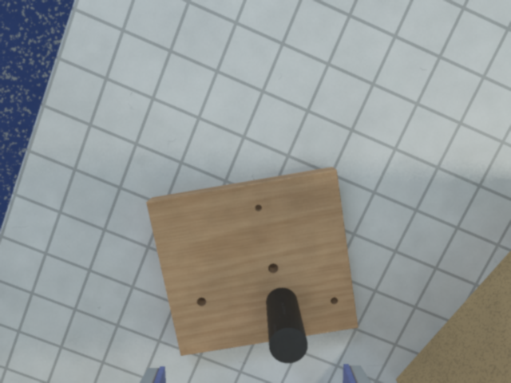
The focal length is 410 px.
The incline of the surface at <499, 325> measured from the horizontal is 90 degrees.
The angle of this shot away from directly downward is 11 degrees.
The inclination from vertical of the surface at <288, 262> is 90 degrees.
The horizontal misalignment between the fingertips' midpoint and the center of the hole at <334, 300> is 6 cm.
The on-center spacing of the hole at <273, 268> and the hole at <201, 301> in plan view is 6 cm.
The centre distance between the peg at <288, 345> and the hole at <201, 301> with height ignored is 6 cm.
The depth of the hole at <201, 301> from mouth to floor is 1 cm.
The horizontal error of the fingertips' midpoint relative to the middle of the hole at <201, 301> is 4 cm.
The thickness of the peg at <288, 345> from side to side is 2 cm.
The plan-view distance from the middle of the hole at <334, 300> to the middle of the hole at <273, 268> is 5 cm.
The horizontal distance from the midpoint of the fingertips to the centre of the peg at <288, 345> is 3 cm.
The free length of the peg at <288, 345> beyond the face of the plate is 6 cm.
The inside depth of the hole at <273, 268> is 1 cm.
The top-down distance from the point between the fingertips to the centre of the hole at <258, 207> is 5 cm.
